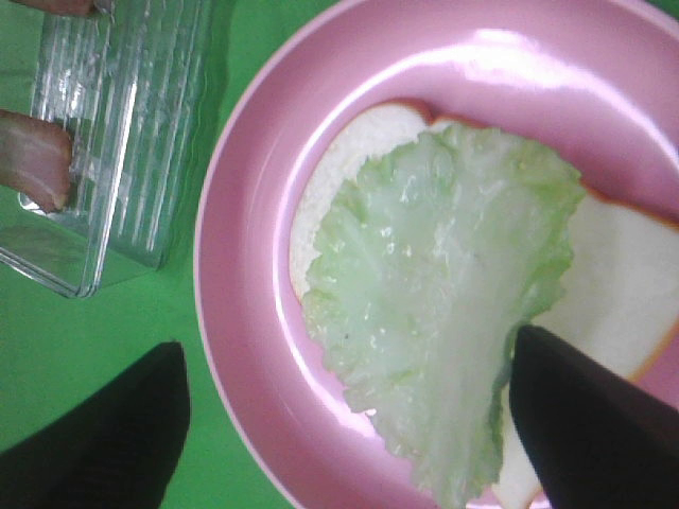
closer one? the spot at pixel (18,86) / the plate at (245,212) The plate at (245,212).
Quick one: the spot at pixel (140,477) or the spot at pixel (411,235), which is farther out from the camera? The spot at pixel (411,235).
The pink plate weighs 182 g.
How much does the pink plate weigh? 182 g
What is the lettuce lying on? Slices of bread
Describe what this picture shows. A pink plate on a green surface holds white bread topped with a lettuce leaf, with a clear container holding pieces of meat beside it and dark gripper fingers at the bottom edge.
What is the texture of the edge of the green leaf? The leaf has a ruffled, frilly edge.
Any idea how far the plate at (245,212) is from the spot at pixel (186,217), in mm? Approximately 50 mm.
